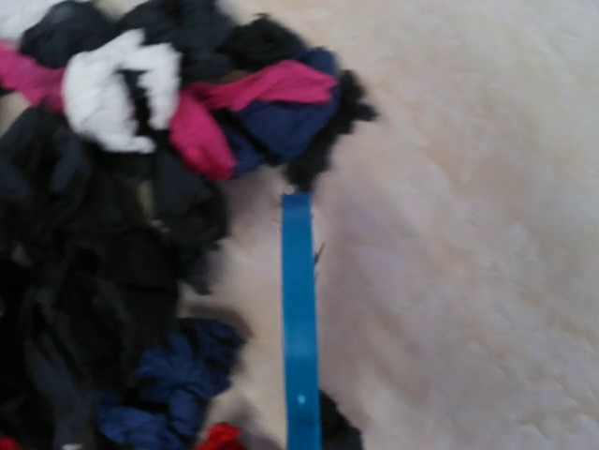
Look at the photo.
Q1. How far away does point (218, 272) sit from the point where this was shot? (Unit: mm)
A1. approximately 195 mm

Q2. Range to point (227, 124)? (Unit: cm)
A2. approximately 19.3 cm

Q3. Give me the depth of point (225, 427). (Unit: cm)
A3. approximately 17.0 cm

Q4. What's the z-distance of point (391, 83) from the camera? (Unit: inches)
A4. approximately 9.3 in

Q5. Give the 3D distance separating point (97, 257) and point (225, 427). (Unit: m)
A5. approximately 0.078 m

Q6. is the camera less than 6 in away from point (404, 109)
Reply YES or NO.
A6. NO

